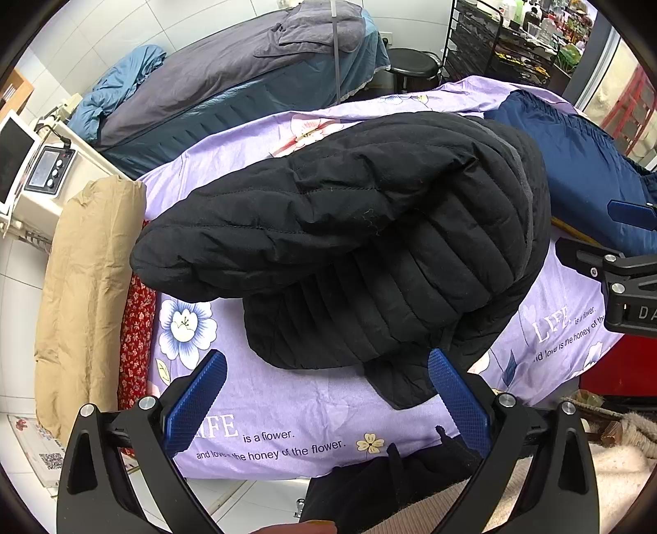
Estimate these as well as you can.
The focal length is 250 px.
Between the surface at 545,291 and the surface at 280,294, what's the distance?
411 millimeters.
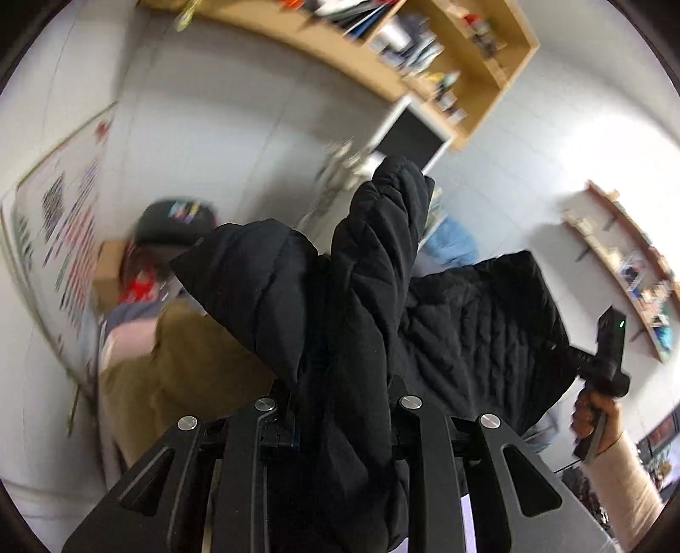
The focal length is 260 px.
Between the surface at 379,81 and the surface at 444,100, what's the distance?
358 millimeters.
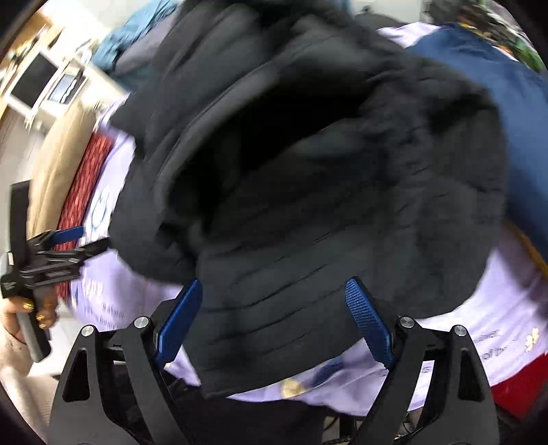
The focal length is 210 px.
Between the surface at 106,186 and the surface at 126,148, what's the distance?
79 millimeters.
